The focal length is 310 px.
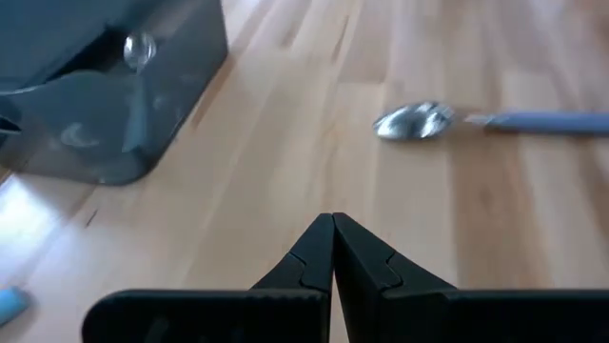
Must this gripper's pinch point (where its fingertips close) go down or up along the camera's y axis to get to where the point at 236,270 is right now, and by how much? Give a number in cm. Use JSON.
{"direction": "down", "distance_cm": 3.1}

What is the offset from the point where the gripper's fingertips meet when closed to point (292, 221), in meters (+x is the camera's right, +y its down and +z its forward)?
(-0.018, 0.008, 0.067)

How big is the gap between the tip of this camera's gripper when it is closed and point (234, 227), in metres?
0.09

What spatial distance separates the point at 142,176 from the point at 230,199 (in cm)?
6.7

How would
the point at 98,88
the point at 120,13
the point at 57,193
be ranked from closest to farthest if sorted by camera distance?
the point at 98,88 < the point at 57,193 < the point at 120,13

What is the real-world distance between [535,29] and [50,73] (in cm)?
43.0

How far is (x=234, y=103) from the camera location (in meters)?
0.25

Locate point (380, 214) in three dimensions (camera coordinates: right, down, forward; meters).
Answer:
(0.042, 0.023, 0.175)

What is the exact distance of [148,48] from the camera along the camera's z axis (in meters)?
0.28

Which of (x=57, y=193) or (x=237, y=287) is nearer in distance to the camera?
(x=237, y=287)

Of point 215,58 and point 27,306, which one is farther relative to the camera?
point 215,58

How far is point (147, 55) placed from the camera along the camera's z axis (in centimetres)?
27.6

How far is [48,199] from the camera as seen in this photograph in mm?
199

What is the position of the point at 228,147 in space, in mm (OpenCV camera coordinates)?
(-55, -19, 217)

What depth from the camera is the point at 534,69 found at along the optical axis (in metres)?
0.24

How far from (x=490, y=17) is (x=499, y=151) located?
0.584 ft

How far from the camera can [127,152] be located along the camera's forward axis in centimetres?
18.9

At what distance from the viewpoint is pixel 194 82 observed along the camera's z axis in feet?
0.79

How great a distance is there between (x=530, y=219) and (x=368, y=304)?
14.7 cm

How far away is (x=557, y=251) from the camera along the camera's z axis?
0.15 metres

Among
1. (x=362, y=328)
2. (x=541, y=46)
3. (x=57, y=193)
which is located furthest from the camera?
(x=541, y=46)

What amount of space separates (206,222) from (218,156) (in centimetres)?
5.1

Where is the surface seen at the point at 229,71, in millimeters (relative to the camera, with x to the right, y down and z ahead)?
(-68, -91, 273)

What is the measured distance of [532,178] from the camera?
18.2 cm

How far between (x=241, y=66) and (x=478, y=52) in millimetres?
207

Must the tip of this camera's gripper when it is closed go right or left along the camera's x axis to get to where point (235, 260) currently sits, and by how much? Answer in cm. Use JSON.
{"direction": "left", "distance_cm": 4.8}

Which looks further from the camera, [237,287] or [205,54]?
[205,54]
